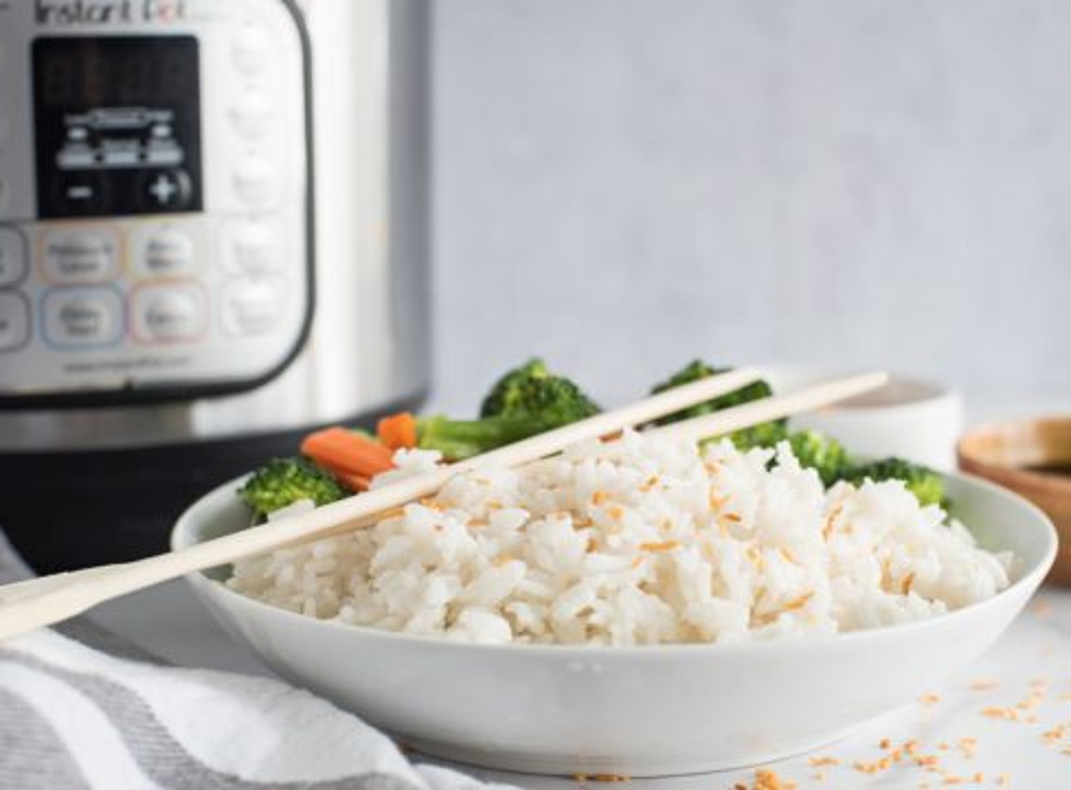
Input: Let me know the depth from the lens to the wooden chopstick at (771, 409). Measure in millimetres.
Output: I'd estimate 650 millimetres.
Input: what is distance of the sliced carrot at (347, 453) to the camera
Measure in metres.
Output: The depth is 0.654 metres.
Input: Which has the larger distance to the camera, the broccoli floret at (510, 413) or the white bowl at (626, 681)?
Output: The broccoli floret is more distant.
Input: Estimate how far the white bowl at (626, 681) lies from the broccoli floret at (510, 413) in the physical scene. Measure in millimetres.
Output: Roughly 180 millimetres in a straight line.
